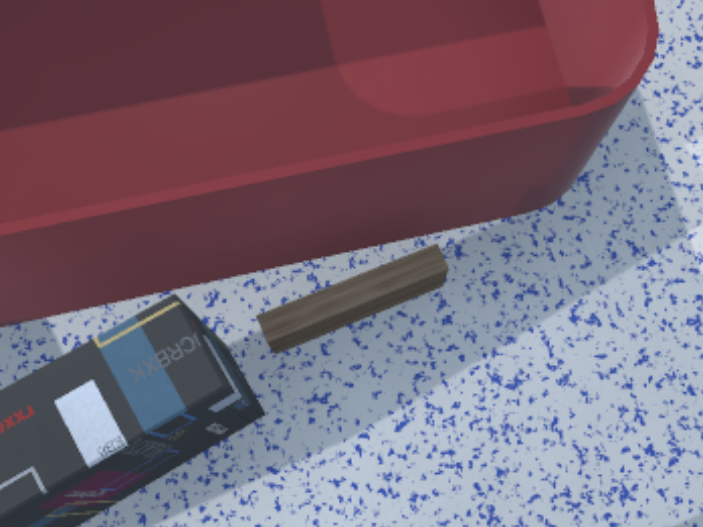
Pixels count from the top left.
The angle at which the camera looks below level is 73°.
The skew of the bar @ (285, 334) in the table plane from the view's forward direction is 73°.
